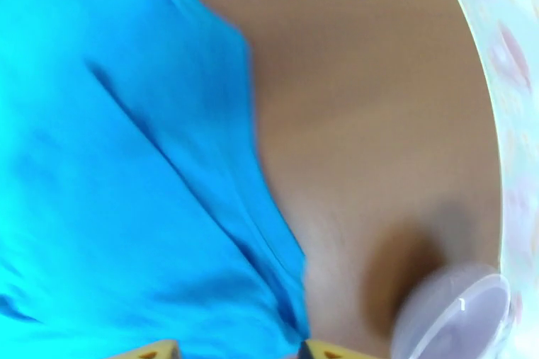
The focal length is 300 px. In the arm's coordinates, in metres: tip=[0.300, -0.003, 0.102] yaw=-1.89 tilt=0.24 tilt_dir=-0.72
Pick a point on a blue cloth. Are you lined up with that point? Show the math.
Blue cloth: pixel (130, 228)
Spot straight below the gripper: (237, 240)
Error right in the image ~ -0.065 m
Error up in the image ~ 0.009 m
Image right, in the arm's axes = (cos(yaw), sin(yaw)) = (cos(-1.89), sin(-1.89)) = (-0.314, -0.949)
Image up, in the arm's axes = (-sin(yaw), cos(yaw)) = (0.949, -0.314)
Move = error right * image right + error up * image up = -0.065 * (-0.314, -0.949) + 0.009 * (0.949, -0.314) = (0.029, 0.059) m
New position = tip + move = (0.300, -0.003) + (0.029, 0.059) = (0.329, 0.056) m
Distance to move = sqrt(0.029**2 + 0.059**2) = 0.066 m
Lined up (within 0.02 m)? 0.066 >= 0.02, so no
